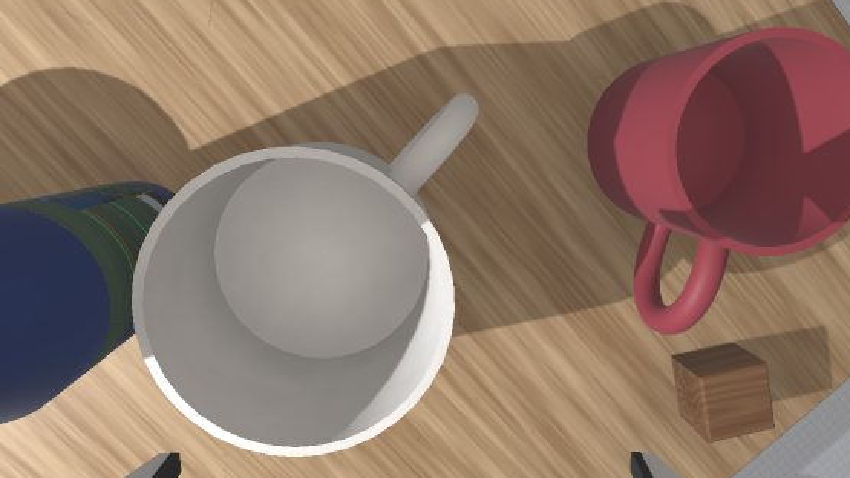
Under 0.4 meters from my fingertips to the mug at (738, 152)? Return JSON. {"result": true}
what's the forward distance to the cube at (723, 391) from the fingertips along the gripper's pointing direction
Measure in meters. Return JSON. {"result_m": 0.13}
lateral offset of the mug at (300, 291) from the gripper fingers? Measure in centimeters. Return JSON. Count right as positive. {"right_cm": -5}
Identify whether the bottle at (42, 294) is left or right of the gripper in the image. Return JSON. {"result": "left"}
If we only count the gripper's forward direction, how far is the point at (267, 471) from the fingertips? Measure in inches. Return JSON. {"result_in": 5}
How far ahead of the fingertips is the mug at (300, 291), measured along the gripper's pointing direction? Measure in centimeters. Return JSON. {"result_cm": 14}
